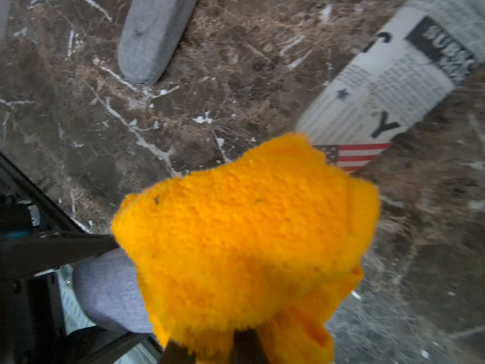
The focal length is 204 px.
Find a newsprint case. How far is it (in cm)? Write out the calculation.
Position in the image: (380, 88)
Opposite edges: (375, 37), (436, 104)
Size in the image = sqrt((436 - 375)^2 + (104 - 37)^2) = 91 px
Real size: about 5.8 cm
Depth = focal length * real size / size in the image = 204 * 5.8 / 91 = 13.0 cm
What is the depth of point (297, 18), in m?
0.192
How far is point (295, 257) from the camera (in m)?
0.067
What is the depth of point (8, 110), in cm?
41.5
